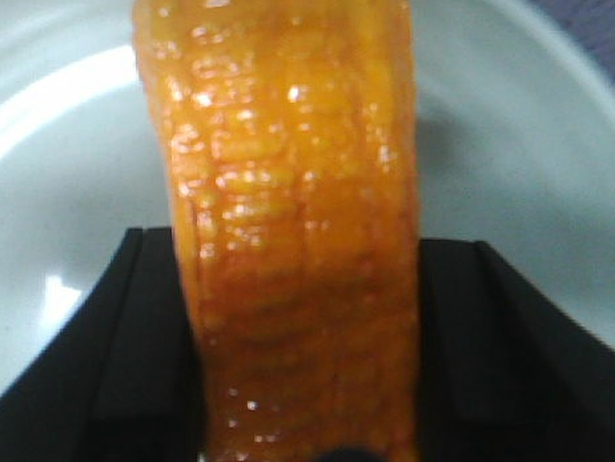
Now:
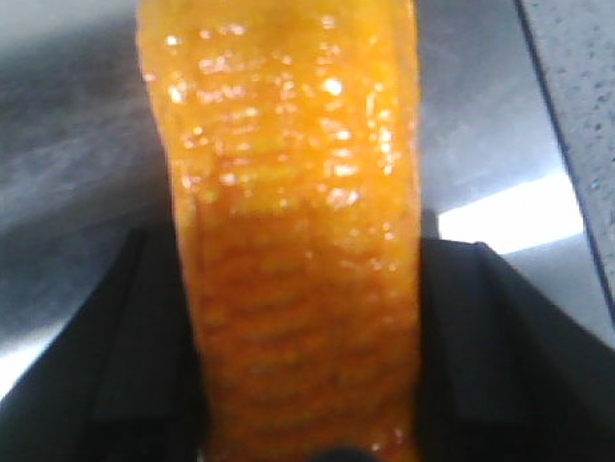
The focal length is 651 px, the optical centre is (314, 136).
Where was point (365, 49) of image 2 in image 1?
moved
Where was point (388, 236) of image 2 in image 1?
moved
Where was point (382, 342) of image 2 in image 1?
moved
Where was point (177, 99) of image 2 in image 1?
moved
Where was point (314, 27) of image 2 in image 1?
moved
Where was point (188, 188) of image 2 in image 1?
moved
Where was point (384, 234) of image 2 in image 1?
moved
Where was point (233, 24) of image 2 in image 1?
moved
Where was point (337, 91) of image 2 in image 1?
moved
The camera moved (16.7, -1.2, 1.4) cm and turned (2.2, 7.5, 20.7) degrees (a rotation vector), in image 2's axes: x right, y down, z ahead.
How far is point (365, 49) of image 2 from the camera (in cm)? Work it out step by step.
Same point in image 1: it moved, so can't triangulate
Depth by eye ≈ 8.9 cm
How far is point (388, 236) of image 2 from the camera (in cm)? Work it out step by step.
Same point in image 1: it moved, so can't triangulate
Depth by eye ≈ 9.2 cm
